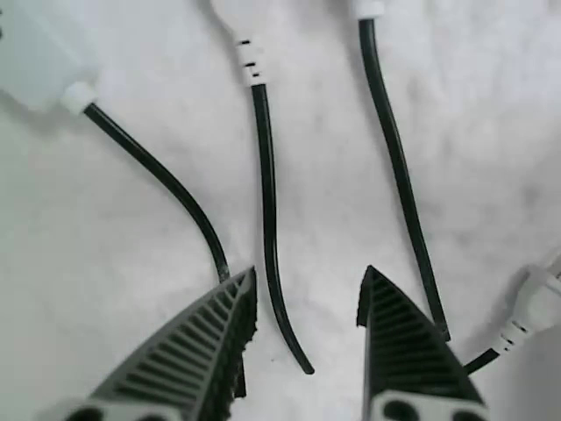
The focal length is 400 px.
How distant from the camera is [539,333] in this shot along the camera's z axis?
17.2 cm

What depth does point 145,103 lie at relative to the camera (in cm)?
13.4

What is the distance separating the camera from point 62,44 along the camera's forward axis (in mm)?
121

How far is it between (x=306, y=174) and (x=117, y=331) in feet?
0.35

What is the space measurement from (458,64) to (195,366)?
0.12 metres

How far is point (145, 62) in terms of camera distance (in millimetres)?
129

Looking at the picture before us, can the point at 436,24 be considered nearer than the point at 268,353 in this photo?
Yes

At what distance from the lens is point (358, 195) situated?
146mm

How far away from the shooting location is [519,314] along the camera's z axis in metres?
0.16

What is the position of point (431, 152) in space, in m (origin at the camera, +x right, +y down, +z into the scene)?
(0.056, -0.019, 0.140)

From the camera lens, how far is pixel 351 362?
7.00 inches

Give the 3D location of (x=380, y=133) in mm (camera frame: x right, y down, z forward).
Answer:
(37, -25, 137)

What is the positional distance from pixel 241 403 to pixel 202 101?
139 millimetres

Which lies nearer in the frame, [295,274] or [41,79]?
[41,79]

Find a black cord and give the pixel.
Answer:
(265, 192)

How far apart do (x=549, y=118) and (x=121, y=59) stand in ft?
0.47

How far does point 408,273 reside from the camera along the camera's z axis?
15.9cm
